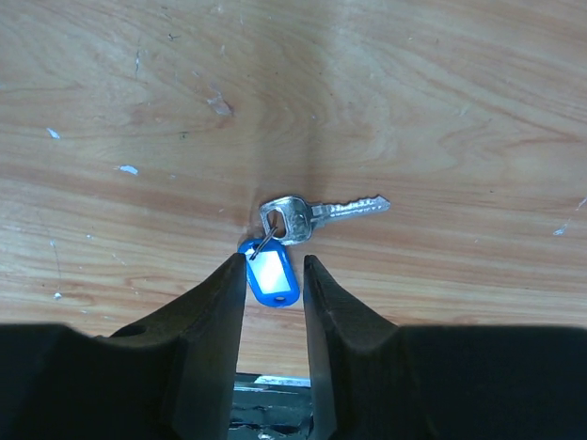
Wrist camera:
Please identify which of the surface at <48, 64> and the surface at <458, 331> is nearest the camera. the surface at <458, 331>
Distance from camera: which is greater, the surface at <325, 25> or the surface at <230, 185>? the surface at <230, 185>
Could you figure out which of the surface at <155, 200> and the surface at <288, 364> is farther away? the surface at <288, 364>
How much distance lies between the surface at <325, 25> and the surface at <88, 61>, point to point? approx. 7.3 centimetres
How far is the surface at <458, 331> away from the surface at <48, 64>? approx. 13.1 centimetres
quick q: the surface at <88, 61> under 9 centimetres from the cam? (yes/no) no
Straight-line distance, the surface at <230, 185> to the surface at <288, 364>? approx. 13.6 centimetres
